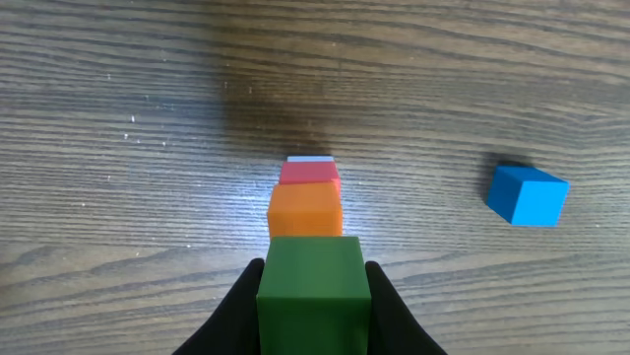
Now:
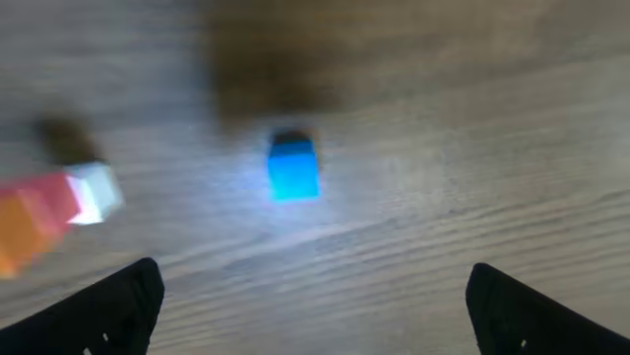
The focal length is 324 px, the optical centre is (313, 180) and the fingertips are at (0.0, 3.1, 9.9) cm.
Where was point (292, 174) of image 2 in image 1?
[541, 200]
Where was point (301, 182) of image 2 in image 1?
[546, 209]
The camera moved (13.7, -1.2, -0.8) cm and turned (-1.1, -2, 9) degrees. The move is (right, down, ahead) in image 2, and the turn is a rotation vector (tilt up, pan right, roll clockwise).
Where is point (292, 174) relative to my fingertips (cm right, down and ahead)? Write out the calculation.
Same point in image 1: (541, 200)
Lens distortion: small
With the camera's turn undone = (541, 200) rotated by (1.1, 2, -9) degrees = (558, 156)
Parallax in x = 558 - 292 = 266 px
Pixels from centre = 558 - 313 = 245 px
Depth = (focal length * move right - pixels from centre * move ahead) / parallax = (324 * 13.7 - 245 * (-0.8)) / 266 = (4438.8 - (-196)) / 266 = 4634.8 / 266 = 17.4 cm
Right of the camera = (x - centre x) * depth / focal length = (292 - 313) * 17.4 / 324 = -1.1 cm
Down from the camera = (y - centre y) * depth / focal length = (174 - 180) * 17.4 / 324 = -0.3 cm
Offset = (right, down, depth) - fingertips = (-1.1, -0.3, 17.4) - (0.0, 3.1, 9.9) = (-1.1, -3.4, 7.5) cm
Between the fingers? no
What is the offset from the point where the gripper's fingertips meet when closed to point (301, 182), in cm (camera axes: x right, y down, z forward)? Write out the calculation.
Same point in image 1: (546, 209)
Lens distortion: small
With the camera's turn undone = (546, 209) rotated by (1.1, 2, -9) degrees = (565, 165)
Parallax in x = 565 - 301 = 264 px
Pixels from centre = 565 - 313 = 252 px
Depth = (focal length * move right - pixels from centre * move ahead) / parallax = (324 * 13.7 - 252 * (-0.8)) / 264 = (4438.8 - (-201.6)) / 264 = 4640.4 / 264 = 17.6 cm
Right of the camera = (x - centre x) * depth / focal length = (301 - 313) * 17.6 / 324 = -0.7 cm
Down from the camera = (y - centre y) * depth / focal length = (182 - 180) * 17.6 / 324 = 0.1 cm
Offset = (right, down, depth) - fingertips = (-0.7, 0.1, 17.6) - (0.0, 3.1, 9.9) = (-0.7, -3.0, 7.7) cm
Between the fingers? no
